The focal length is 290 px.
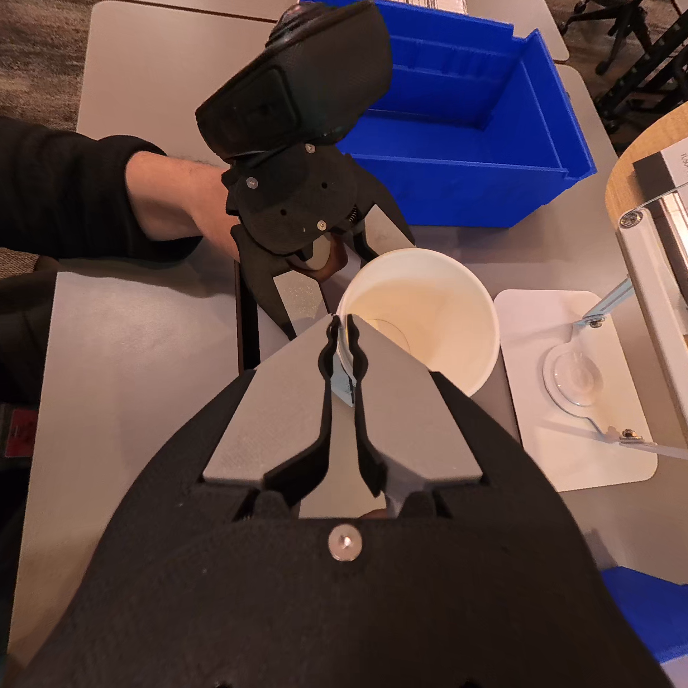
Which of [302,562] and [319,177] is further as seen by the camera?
[319,177]

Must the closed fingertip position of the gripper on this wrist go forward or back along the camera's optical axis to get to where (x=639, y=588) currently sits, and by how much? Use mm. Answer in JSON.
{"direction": "forward", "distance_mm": 94}

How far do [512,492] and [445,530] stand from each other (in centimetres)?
2.0

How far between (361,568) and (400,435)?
3.2 centimetres

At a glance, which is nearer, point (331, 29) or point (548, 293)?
point (331, 29)

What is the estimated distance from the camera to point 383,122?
1.308ft

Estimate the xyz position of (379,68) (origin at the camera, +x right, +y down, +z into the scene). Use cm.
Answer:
(1.1, -8.6, 9.1)

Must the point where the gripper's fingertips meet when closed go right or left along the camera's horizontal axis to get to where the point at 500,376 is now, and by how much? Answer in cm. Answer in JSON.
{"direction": "right", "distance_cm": 17.6}

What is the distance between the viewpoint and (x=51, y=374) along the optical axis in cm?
24.7

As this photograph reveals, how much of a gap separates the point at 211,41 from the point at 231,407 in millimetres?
535

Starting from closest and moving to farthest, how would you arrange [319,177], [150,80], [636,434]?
[319,177] < [636,434] < [150,80]

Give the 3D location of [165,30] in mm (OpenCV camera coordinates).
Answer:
(-231, -406, 373)

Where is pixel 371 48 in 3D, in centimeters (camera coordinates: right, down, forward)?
(0.8, -8.9, 8.7)

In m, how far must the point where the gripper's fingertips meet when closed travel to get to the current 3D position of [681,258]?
0.232

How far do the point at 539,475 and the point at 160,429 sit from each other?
0.279 meters

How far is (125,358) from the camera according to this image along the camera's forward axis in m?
0.261

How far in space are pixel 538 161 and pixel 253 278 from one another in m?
0.385

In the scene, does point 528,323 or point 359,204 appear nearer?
point 359,204

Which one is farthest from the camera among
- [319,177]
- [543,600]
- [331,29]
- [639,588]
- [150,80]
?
[150,80]

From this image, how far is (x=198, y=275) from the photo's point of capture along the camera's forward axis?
0.294 m

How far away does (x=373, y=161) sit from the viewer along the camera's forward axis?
0.246 meters

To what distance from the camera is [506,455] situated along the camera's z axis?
0.226 feet

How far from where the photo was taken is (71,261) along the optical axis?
0.275 metres

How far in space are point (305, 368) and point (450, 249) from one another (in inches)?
12.84

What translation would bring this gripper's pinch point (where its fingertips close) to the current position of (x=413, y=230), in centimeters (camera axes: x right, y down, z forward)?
(8.6, -12.6, 20.6)

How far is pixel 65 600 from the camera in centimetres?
21.0

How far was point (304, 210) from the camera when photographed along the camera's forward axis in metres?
0.165
